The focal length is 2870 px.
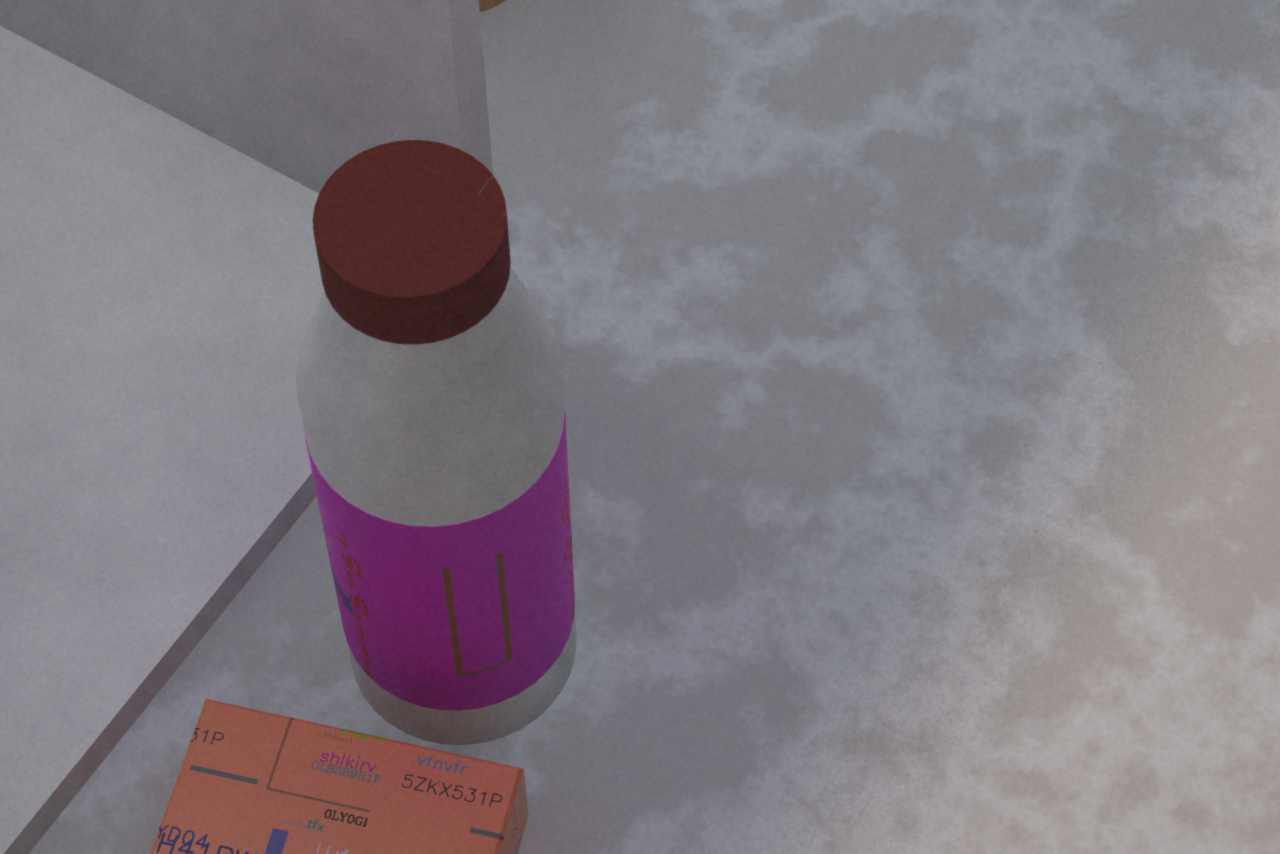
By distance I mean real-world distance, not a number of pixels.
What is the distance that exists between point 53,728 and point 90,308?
0.315ft

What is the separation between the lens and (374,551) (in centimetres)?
49.0

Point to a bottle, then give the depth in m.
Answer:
(438,448), 0.462 m

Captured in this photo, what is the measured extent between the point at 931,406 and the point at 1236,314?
0.069m

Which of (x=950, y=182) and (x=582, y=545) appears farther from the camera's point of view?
(x=950, y=182)

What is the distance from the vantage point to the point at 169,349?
58.7cm

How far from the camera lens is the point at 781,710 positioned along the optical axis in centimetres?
55.3

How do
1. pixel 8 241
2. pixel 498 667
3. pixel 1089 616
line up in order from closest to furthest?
pixel 498 667 < pixel 1089 616 < pixel 8 241

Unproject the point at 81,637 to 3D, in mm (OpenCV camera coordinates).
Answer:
(-108, 41, 552)

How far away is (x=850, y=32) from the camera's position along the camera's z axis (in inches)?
25.28

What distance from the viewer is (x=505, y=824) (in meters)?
0.517

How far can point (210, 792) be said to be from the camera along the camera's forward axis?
0.520 m

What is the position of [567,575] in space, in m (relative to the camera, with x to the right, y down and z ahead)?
(-0.013, 0.027, 0.527)

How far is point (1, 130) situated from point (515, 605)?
184 millimetres

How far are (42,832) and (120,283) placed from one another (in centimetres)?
12.0

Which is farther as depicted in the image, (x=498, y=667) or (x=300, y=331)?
(x=300, y=331)

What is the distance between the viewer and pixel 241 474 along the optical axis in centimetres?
57.1

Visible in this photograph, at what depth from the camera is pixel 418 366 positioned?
45.1cm
